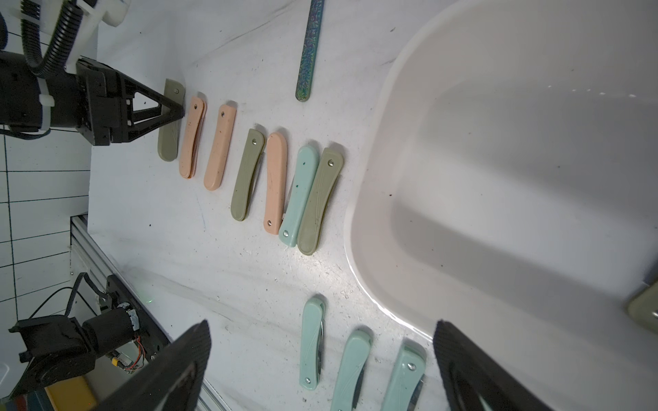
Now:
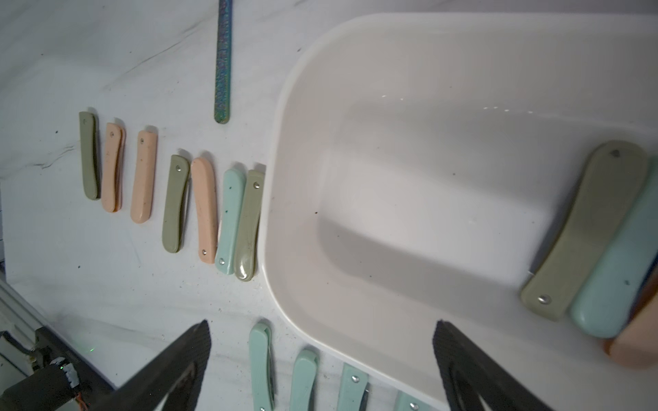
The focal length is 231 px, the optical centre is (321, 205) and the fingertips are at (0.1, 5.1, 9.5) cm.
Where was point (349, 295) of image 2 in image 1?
[417, 282]
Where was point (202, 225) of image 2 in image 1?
[271, 197]
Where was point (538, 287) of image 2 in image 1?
[652, 301]
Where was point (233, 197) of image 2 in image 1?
[305, 173]
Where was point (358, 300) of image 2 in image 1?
[427, 288]
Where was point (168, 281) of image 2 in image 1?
[229, 246]
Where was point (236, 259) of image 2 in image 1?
[300, 232]
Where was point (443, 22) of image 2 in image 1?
out of view
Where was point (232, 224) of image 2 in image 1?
[301, 199]
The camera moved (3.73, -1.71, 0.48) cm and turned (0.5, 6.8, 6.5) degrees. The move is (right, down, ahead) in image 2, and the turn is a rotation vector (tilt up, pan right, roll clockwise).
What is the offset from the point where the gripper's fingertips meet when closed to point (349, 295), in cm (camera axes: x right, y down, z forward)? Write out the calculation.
Match in image 1: (417, 282)
Lens distortion: small
Without the rotation = (417, 282) rotated by (-0.5, -6.8, -6.5) degrees = (394, 272)
Shift in x = 394 − 349 = 45 px
Pixels from centre = 394 − 321 = 73 px
Depth = (focal length × move right − pixels from centre × move ahead) ÷ shift = (231 × 3.73 − 73 × 0.48) ÷ 45 = (861.63 − 35.04) ÷ 45 = 826.59 ÷ 45 = 18.4 cm
Right of the camera ≈ 2.3 cm
Down from the camera ≈ 6.7 cm
From the fingertips = (right, down, depth) − fingertips = (2.3, 6.7, 18.4) − (0.1, 5.1, 9.5) = (2.2, 1.6, 8.9) cm
Between the fingers? no
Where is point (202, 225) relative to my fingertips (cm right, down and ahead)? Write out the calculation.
Match in image 1: (271, 197)
Lens distortion: small
Without the rotation = (271, 197) rotated by (-0.5, -6.8, -6.5) degrees = (241, 206)
Shift in x = 241 − 202 = 39 px
Pixels from centre = 241 − 321 = -80 px
Depth = (focal length × move right − pixels from centre × move ahead) ÷ shift = (231 × 3.73 − (-80) × 0.48) ÷ 39 = (861.63 − (-38.4)) ÷ 39 = 900.03 ÷ 39 = 23.1 cm
Right of the camera = (x − centre x) × depth ÷ focal length = (202 − 321) × 23.1 ÷ 231 = -11.9 cm
Down from the camera = (y − centre y) × depth ÷ focal length = (225 − 205) × 23.1 ÷ 231 = 2.0 cm
From the fingertips = (right, down, depth) − fingertips = (-11.9, 2.0, 23.1) − (0.1, 5.1, 9.5) = (-12.0, -3.1, 13.6) cm
Between the fingers? no
